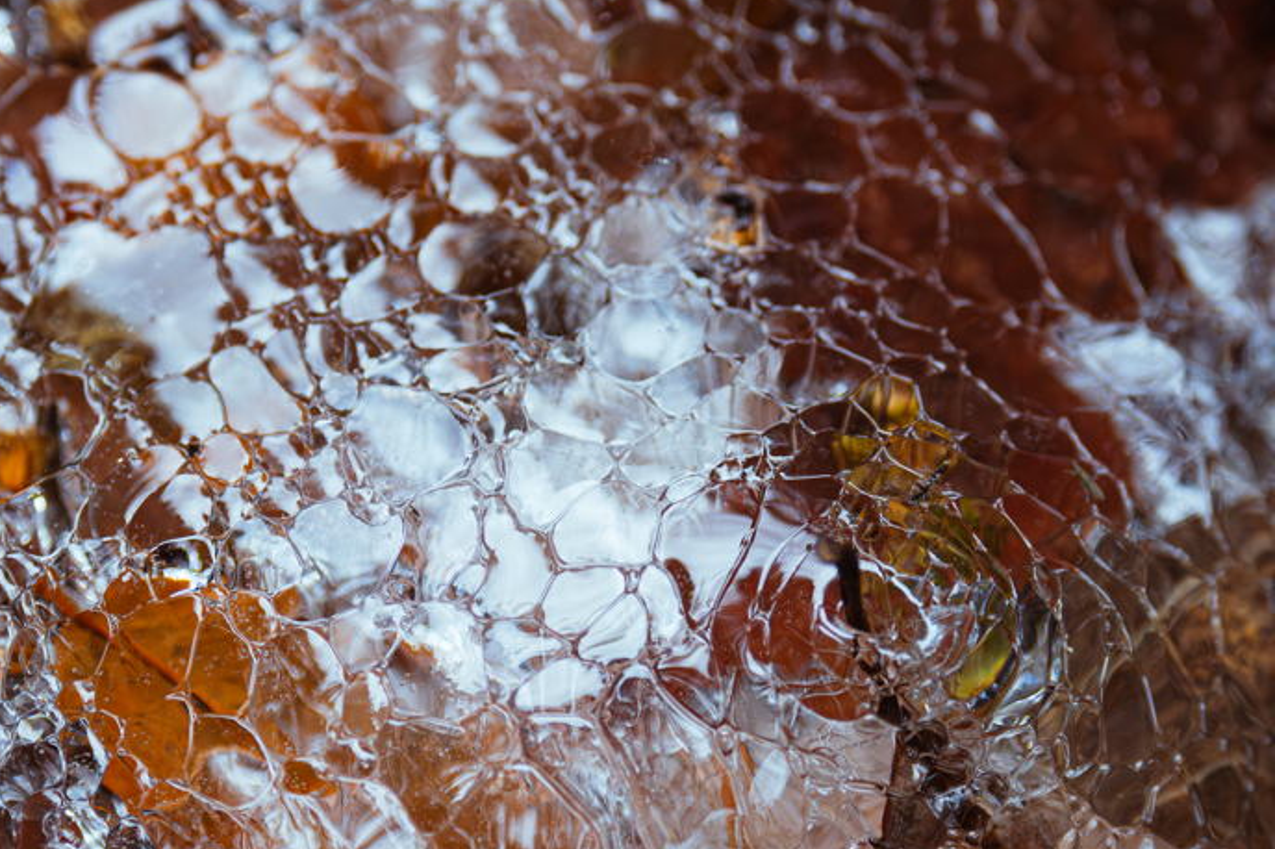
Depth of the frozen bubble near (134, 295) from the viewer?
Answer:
5.1 inches
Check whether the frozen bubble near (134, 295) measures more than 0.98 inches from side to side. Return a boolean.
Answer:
false
